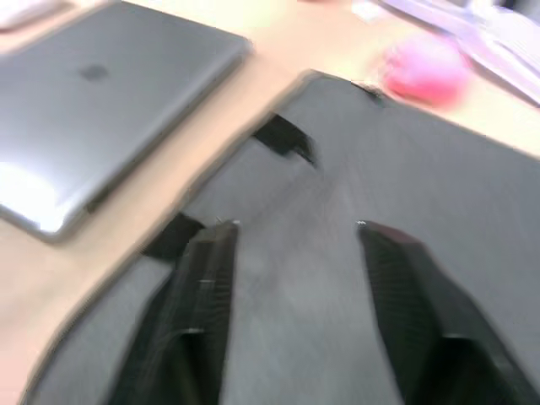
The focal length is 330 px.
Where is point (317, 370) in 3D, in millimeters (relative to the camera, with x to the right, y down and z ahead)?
(25, 90, 174)

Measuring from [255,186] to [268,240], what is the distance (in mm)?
43

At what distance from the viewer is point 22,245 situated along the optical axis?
209 mm

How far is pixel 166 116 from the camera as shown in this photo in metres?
0.28

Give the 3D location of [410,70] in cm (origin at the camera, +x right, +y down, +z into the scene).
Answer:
(15.5, -14.2, 36.2)

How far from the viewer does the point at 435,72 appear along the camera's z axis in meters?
0.35

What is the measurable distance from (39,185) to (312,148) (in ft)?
0.66

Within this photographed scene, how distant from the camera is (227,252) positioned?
0.08 metres

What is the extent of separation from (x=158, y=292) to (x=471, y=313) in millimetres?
62

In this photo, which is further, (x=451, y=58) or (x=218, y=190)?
(x=451, y=58)

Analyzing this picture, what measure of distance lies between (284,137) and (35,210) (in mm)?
184

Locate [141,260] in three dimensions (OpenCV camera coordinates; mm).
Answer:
(-81, 38, 209)

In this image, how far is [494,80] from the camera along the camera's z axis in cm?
41.3

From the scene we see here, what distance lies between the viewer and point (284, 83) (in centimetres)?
34.9

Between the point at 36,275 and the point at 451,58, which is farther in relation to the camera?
the point at 451,58

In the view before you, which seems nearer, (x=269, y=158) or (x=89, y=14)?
(x=269, y=158)

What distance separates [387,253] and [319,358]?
121 mm

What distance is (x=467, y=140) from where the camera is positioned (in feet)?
1.01

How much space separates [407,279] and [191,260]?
47 mm

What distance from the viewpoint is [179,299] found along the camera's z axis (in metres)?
0.06

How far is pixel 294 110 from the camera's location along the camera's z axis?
0.30 meters
